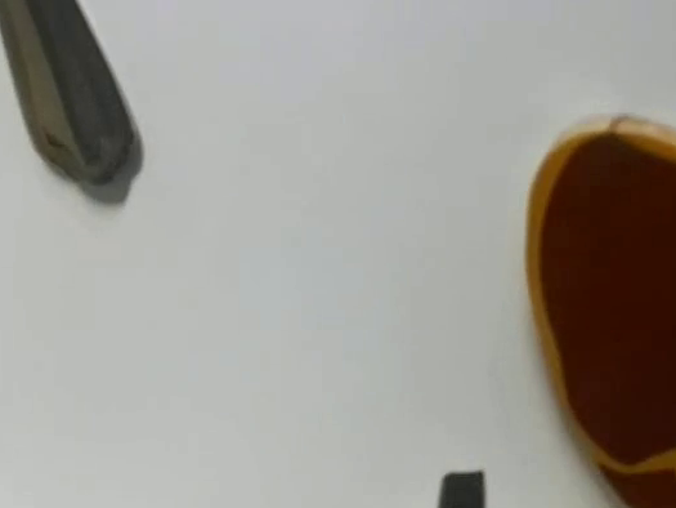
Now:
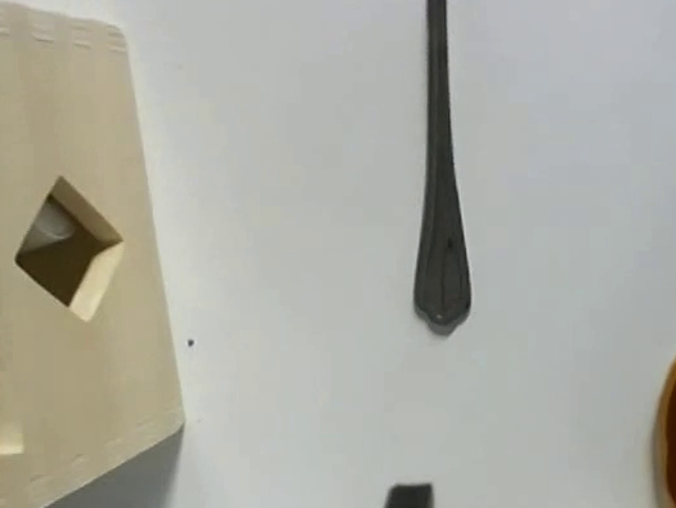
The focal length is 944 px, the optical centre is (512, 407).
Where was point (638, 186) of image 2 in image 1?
out of view
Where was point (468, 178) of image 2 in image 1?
out of view
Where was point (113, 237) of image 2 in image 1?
out of view
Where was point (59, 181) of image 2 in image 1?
out of view
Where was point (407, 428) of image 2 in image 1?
[115, 377]
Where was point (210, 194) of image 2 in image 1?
out of view
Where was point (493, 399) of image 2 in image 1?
[237, 303]
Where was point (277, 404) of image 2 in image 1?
out of view
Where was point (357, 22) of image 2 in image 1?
out of view
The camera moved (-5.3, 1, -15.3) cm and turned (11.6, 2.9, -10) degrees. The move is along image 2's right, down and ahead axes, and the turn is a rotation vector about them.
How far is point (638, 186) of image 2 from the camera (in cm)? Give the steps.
Match in image 1: out of view, so can't triangulate
Estimated depth ≈ 30.2 cm
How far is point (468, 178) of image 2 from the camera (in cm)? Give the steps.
Match in image 1: out of view, so can't triangulate
Estimated depth ≈ 31.1 cm
